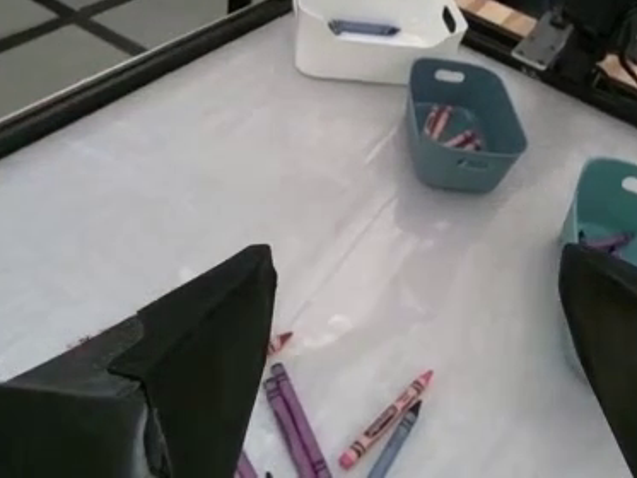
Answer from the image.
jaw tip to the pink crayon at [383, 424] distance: 293 mm.
